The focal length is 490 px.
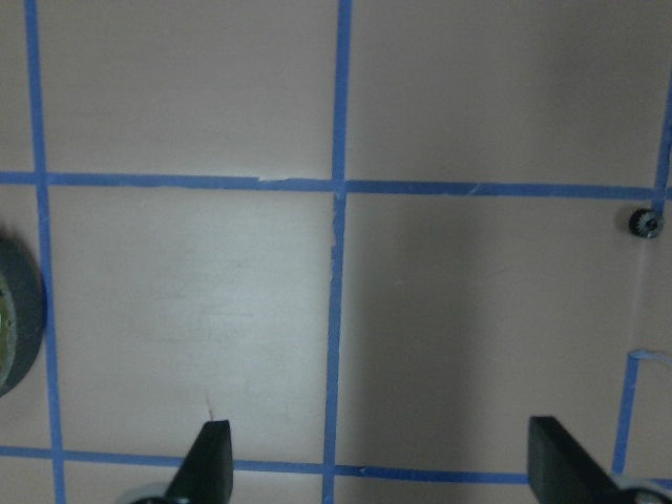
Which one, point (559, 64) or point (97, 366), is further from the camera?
point (97, 366)

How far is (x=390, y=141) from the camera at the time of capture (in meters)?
0.370

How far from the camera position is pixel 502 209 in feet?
1.229

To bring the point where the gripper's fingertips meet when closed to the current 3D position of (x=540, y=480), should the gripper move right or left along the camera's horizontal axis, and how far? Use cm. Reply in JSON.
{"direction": "right", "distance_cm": 4.4}

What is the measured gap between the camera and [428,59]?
1.177ft

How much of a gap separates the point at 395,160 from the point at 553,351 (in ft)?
0.653

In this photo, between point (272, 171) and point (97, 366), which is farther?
point (97, 366)

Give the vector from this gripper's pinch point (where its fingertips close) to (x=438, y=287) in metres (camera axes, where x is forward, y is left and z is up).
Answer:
(0.227, -0.067, 0.031)

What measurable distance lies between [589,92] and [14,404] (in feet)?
1.756

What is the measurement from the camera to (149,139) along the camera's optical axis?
37.9cm

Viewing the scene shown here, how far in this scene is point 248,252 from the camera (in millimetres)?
390

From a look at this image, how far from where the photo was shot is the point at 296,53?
0.363 meters

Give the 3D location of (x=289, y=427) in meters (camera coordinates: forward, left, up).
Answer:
(0.414, 0.042, -0.148)

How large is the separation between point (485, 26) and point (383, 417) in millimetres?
315

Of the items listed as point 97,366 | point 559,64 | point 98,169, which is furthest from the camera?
point 97,366

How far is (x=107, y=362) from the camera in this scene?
0.413m

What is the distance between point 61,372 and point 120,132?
8.29 inches

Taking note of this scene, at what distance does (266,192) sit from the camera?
1.252 feet

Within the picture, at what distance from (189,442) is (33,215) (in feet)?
0.753

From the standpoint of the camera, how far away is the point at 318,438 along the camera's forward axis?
41.4 cm

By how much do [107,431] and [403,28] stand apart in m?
0.410

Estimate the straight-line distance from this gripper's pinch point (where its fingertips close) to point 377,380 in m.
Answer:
0.248

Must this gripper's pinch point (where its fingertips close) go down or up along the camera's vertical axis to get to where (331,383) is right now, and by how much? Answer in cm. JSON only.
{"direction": "down", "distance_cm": 5.1}

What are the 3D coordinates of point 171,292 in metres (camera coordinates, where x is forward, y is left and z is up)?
(0.399, 0.137, -0.032)

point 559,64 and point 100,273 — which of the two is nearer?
point 559,64

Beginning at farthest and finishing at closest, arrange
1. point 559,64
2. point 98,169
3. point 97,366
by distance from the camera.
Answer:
point 97,366 → point 98,169 → point 559,64

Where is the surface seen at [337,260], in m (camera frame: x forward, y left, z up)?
(0.388, 0.001, -0.006)
